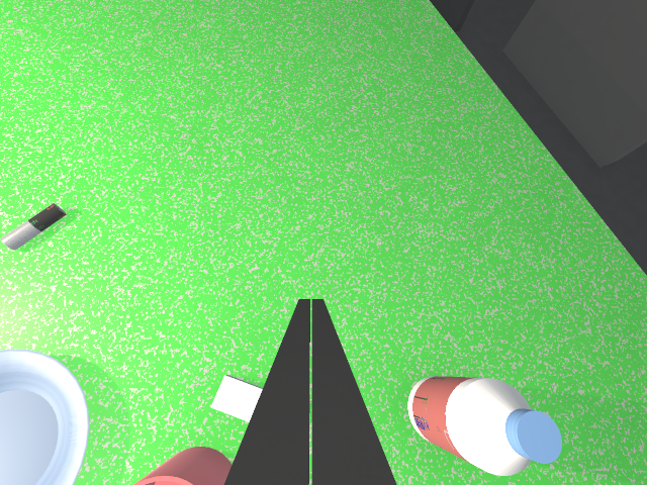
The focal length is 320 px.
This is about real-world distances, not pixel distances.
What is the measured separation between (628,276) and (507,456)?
0.370 m

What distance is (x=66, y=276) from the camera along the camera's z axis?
1.238 feet

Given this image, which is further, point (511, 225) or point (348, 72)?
point (348, 72)

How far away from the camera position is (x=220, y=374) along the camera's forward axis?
35.3cm

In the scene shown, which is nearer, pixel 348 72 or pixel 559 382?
pixel 559 382

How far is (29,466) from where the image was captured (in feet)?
1.007

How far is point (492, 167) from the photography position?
48.8 cm

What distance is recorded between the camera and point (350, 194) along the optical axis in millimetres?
450

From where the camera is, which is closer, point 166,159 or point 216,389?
point 216,389

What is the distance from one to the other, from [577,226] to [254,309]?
462 mm

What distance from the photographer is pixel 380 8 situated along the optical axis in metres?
0.600

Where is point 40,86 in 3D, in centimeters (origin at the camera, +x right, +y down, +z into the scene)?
(-41.0, -22.7, 47.2)

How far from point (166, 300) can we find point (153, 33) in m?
0.444

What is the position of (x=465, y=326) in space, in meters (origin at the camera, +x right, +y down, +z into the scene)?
(0.173, 0.103, 0.396)

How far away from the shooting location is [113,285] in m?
0.378

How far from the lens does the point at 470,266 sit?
1.397ft

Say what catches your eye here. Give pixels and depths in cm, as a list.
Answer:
- battery (32, 226): 37.8 cm
- block (237, 397): 33.0 cm
- bottle (483, 423): 23.7 cm

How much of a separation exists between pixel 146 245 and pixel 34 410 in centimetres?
19.4
